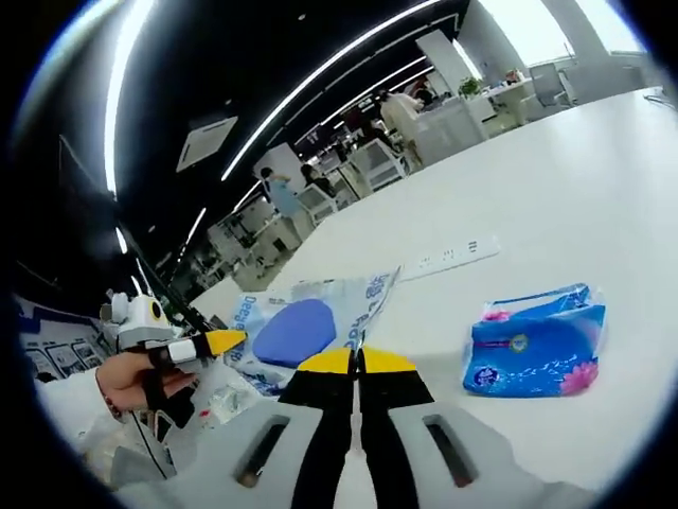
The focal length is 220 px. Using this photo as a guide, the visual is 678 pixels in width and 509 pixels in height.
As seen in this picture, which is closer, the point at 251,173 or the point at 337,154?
the point at 337,154

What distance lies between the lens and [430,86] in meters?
4.236

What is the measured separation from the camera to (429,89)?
4295mm

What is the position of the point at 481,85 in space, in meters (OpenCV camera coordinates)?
(1.856, -2.309, 2.153)

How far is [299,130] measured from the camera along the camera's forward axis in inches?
201.14

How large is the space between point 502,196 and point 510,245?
0.482ft

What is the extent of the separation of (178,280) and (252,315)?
5460 millimetres

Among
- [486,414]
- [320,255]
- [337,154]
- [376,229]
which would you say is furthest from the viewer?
[337,154]

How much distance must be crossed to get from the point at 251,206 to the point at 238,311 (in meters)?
5.253

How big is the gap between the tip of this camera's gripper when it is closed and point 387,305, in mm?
210

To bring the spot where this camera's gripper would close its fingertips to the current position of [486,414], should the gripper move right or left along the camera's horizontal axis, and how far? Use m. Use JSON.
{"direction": "right", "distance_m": 0.102}

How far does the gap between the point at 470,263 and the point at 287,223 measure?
161.72 inches

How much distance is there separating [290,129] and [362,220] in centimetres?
553.8

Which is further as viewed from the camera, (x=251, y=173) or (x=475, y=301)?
(x=251, y=173)

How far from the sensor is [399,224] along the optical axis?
540 millimetres

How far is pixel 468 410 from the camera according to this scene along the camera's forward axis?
0.135 m

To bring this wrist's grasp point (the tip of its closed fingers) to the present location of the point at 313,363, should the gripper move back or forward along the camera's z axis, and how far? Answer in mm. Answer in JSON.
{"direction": "back", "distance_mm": 42}

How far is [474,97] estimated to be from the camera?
2245 millimetres

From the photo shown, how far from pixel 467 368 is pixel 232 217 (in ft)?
18.265

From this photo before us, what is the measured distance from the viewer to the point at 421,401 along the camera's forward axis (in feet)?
0.196

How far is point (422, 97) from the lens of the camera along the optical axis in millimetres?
4316

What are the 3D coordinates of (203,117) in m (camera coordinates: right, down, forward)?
(-2.041, -1.796, 2.198)

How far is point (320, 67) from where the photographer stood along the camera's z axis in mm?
2846

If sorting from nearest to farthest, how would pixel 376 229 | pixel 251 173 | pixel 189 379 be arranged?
pixel 189 379, pixel 376 229, pixel 251 173

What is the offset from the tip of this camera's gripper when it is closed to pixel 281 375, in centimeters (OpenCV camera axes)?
(-7.5, 6.1, 4.3)

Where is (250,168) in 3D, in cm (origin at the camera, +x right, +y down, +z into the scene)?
(-255.9, -200.3, 501.5)

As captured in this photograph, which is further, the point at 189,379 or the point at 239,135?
the point at 239,135
